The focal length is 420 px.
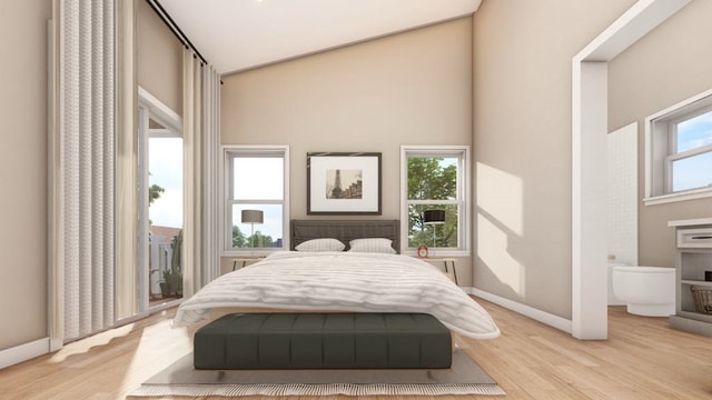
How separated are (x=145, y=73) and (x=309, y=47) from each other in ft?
7.09

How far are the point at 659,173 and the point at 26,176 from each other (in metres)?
5.81

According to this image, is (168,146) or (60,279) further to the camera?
(168,146)

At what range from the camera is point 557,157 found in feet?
11.5

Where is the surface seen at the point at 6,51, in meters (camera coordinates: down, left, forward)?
(-0.88, 2.06, 2.48)

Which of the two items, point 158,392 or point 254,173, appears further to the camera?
point 254,173

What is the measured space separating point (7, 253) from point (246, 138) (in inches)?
136

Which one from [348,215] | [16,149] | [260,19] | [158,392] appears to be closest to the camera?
[158,392]

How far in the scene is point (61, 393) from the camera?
6.46 feet

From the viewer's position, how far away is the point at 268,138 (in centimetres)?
564

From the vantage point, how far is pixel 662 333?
3.39m

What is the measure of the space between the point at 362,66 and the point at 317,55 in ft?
2.04

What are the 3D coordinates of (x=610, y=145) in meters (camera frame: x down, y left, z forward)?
(-0.70, -3.22, 5.34)

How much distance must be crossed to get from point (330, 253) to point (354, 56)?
10.5ft

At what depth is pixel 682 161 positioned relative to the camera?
177 inches

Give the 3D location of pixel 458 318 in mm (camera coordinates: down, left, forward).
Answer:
(637, -554, 2264)

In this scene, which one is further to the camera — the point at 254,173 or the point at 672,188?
the point at 254,173

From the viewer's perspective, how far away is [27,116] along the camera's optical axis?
262cm

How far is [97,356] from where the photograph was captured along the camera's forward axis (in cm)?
261

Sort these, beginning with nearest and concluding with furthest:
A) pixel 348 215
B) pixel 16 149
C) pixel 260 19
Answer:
pixel 16 149, pixel 260 19, pixel 348 215

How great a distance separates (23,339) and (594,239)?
3844 mm

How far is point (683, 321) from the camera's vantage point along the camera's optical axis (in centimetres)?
356

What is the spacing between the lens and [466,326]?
87.9 inches
